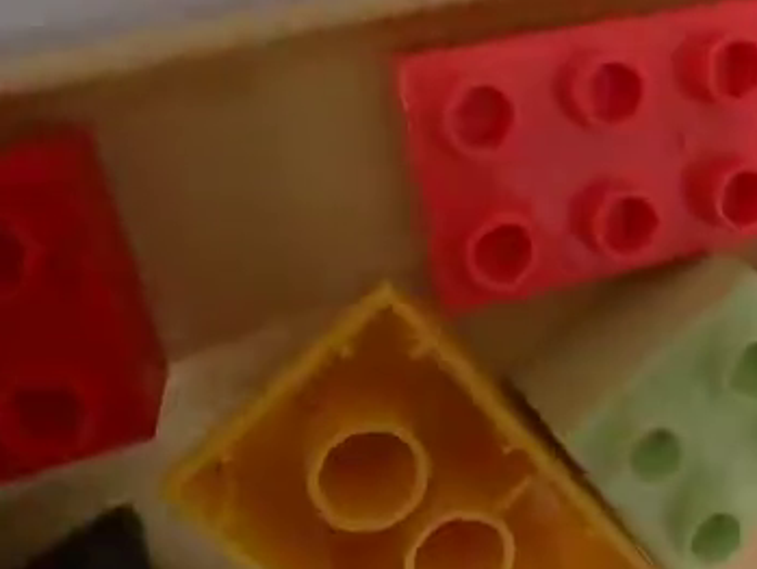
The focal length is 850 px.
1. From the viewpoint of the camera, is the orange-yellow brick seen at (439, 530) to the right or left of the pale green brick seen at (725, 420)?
left
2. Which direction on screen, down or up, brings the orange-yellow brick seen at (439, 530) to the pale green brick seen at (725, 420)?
up
